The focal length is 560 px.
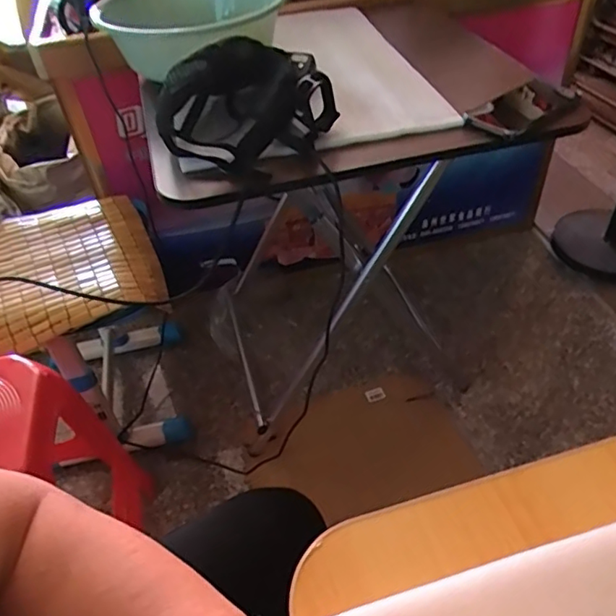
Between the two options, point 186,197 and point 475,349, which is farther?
point 475,349

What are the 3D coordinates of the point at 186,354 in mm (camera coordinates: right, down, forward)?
(-311, 119, 1428)

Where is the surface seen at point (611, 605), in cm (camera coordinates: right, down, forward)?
(15.4, 15.1, 28.5)

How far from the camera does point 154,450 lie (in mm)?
1223

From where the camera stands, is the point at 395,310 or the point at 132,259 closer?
the point at 132,259

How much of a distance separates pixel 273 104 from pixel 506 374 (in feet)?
2.969

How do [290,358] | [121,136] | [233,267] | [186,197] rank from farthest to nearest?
[233,267] → [290,358] → [121,136] → [186,197]

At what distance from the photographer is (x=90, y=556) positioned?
0.278 metres

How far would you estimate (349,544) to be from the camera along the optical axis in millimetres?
344

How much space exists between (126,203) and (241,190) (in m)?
0.587

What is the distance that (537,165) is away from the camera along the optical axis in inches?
59.82

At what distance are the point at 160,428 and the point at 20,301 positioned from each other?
44.3cm

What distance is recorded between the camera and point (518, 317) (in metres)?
1.447

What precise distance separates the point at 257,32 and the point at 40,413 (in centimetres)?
65.7

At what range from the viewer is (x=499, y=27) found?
1570mm

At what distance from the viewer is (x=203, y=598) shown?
0.274 metres

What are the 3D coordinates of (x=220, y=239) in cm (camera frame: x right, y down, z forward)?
(-22.8, -17.7, 144.9)

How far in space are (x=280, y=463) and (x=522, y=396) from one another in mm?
569

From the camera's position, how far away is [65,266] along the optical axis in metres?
1.061

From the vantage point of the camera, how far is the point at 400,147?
729mm

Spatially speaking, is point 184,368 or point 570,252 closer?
point 184,368

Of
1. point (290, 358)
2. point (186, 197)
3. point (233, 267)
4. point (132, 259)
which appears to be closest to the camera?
point (186, 197)

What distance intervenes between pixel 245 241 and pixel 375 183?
369mm
